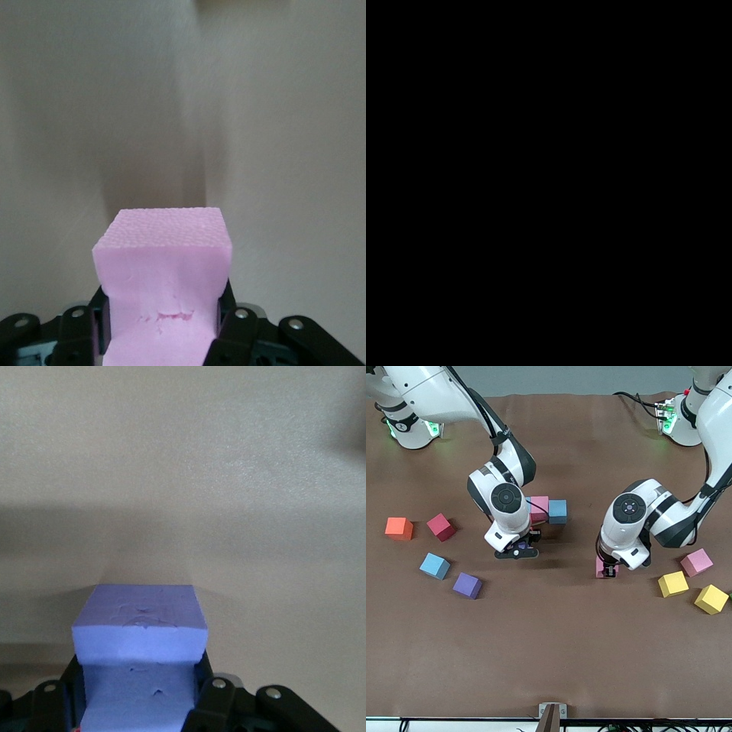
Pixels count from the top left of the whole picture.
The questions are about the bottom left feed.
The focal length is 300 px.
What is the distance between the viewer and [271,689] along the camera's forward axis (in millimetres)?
110

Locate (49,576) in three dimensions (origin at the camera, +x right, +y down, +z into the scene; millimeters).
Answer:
(-81, 17, 175)

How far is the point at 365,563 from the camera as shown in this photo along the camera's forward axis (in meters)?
0.19

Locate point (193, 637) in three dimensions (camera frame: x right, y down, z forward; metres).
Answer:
(0.005, 0.038, 0.126)

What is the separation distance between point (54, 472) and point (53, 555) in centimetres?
4.9

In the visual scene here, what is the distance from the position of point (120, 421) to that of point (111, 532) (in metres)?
0.06

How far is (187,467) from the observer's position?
17.2 centimetres

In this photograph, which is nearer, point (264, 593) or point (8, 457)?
point (8, 457)

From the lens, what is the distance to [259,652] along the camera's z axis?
7.84 inches

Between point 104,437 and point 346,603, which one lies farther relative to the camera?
point 346,603

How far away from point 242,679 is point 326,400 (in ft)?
0.59

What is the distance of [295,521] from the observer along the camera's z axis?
18.4 cm

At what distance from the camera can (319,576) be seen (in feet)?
0.63

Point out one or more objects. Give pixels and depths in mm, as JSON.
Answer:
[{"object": "purple block", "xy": [140, 633], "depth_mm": 124}]

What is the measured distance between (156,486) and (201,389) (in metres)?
0.06

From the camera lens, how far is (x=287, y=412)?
17.1 centimetres

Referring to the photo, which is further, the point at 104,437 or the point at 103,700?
the point at 104,437

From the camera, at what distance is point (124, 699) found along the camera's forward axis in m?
0.13
